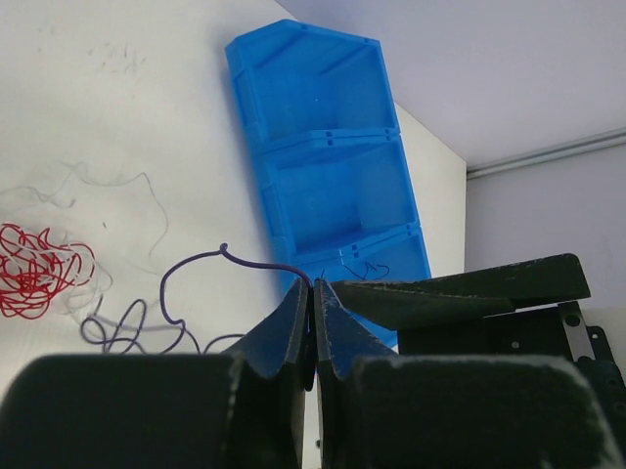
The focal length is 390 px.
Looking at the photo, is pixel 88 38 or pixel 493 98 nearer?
pixel 88 38

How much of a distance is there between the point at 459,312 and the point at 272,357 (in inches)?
5.55

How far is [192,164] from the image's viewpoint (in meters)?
0.48

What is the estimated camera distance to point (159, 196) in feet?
1.48

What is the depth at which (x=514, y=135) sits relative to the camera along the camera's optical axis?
879mm

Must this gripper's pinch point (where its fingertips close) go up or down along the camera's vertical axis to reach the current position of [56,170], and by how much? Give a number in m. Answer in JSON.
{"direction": "up", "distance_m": 0.088}

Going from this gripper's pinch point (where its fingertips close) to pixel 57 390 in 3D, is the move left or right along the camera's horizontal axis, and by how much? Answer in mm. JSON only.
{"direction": "left", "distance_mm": 20}

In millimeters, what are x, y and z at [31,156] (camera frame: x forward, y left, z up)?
(369, 276, 82)

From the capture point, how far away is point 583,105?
751mm

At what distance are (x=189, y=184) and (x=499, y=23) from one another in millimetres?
537

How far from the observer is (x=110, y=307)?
403mm

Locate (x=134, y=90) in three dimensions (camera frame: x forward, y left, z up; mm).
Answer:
(443, 211, 175)

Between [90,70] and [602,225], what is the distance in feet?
3.14

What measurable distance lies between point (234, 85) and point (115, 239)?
251 mm

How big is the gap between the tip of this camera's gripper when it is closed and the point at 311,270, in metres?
0.35

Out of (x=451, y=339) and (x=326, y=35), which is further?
(x=326, y=35)

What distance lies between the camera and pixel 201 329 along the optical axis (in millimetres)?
469

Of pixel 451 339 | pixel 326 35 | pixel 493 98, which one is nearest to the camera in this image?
pixel 451 339

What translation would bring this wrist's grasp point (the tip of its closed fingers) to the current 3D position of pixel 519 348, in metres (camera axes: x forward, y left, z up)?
(0.048, -0.108, -0.039)

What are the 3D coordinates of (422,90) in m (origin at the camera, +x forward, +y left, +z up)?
(0.775, -0.216, 0.305)

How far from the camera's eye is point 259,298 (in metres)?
0.53

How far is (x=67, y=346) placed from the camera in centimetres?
37.4

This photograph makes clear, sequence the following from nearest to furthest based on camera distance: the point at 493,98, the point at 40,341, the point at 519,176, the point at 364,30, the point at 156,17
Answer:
the point at 40,341
the point at 156,17
the point at 364,30
the point at 493,98
the point at 519,176

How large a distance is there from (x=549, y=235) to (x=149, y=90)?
871 mm

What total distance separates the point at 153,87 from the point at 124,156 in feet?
0.32

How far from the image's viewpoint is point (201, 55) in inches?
19.99

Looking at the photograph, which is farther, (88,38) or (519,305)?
(88,38)
